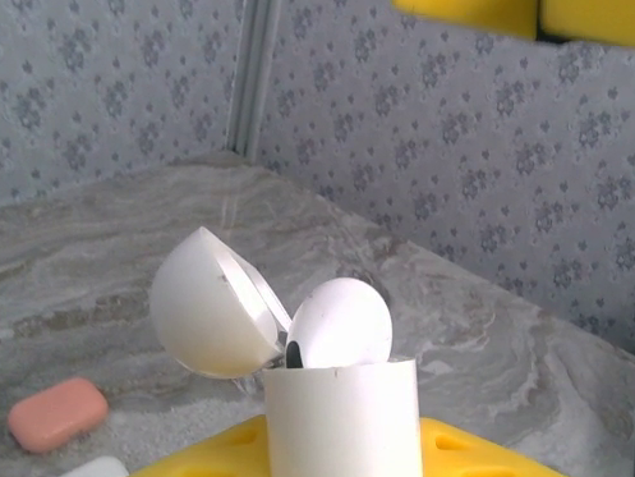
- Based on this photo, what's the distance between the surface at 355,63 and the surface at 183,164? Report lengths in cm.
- roughly 31.4 cm
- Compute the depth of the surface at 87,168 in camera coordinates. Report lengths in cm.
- About 69.7 cm.
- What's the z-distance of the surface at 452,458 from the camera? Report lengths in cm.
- Around 7.1 cm.
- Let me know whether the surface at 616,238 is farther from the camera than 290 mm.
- Yes
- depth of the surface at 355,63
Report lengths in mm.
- Roughly 800 mm.
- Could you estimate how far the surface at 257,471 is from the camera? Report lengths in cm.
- The surface at 257,471 sits about 6.7 cm away.
